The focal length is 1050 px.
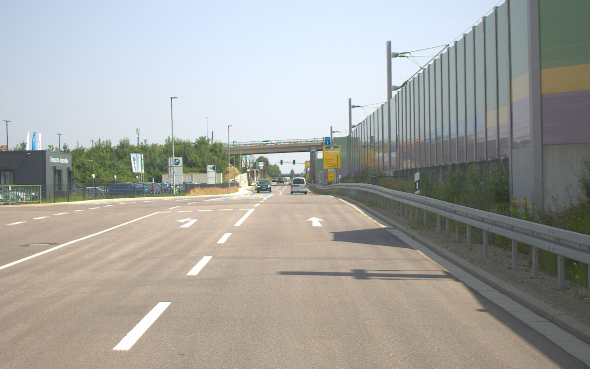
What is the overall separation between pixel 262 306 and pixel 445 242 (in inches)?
390

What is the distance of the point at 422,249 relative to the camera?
1998cm

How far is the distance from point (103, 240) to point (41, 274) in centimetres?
696

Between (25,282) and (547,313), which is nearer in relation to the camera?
(547,313)

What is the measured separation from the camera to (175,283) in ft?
45.9

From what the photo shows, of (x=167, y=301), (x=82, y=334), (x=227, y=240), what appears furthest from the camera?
(x=227, y=240)

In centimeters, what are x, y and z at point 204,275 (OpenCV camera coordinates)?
(-126, 133, 1497)

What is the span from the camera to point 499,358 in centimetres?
865

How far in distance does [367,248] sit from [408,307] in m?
8.58

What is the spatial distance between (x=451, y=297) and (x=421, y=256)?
5.85 meters

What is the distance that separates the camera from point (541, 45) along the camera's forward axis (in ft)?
69.2

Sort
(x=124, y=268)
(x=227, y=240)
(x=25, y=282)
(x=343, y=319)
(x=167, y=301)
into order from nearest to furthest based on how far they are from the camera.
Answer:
1. (x=343, y=319)
2. (x=167, y=301)
3. (x=25, y=282)
4. (x=124, y=268)
5. (x=227, y=240)

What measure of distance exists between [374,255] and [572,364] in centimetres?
991

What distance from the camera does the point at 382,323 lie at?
10.5 meters

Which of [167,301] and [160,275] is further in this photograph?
[160,275]

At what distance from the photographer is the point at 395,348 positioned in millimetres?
9084

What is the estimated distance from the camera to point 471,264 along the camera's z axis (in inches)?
653

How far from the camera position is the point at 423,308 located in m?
11.7

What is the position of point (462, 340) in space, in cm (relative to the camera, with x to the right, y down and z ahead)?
(154, 144, 958)

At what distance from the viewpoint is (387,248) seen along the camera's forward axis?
65.4 ft

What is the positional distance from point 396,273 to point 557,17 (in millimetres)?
8026

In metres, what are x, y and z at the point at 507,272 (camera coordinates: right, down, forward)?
(3.12, 1.32, 15.33)
